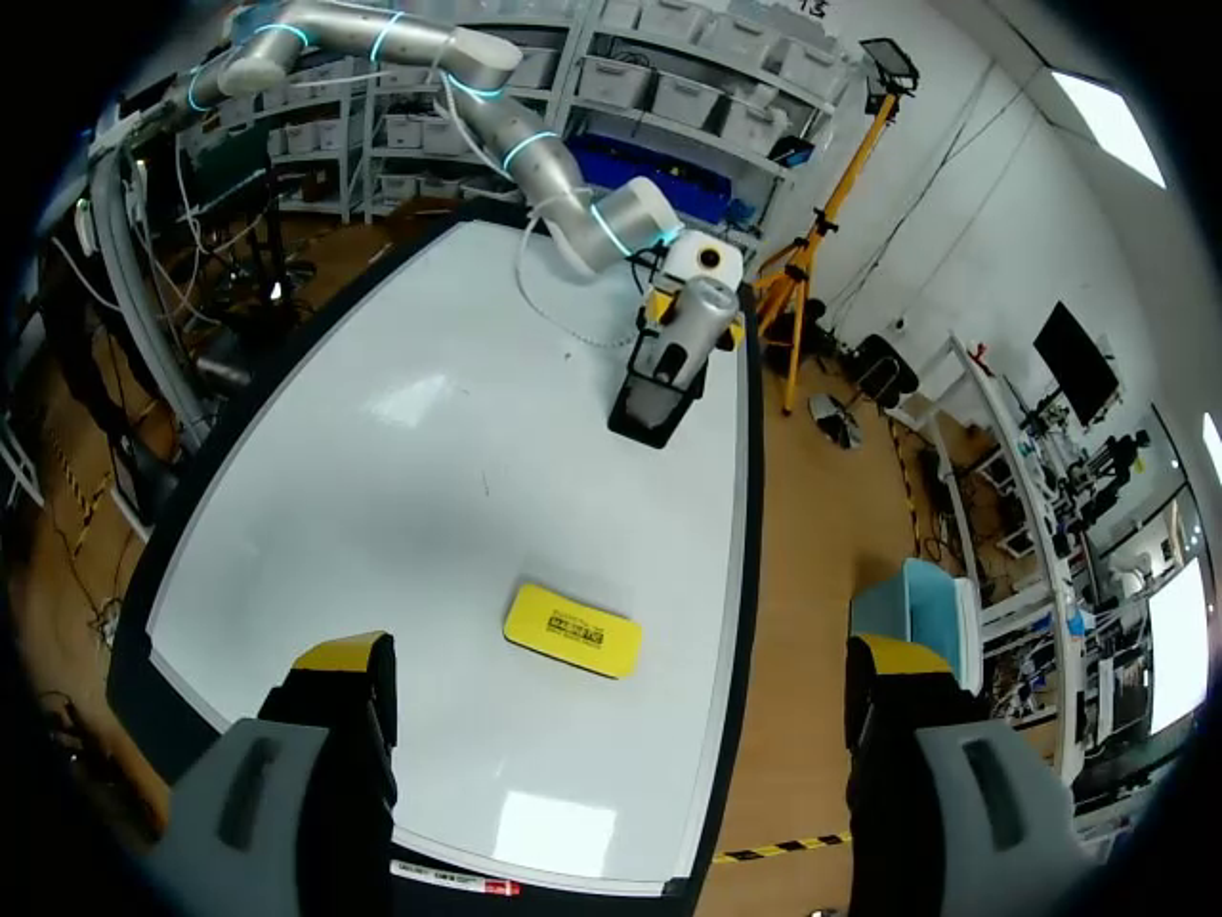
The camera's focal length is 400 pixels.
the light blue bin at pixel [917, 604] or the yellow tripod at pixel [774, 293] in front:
light blue bin
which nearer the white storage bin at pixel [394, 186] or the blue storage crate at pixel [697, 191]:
blue storage crate
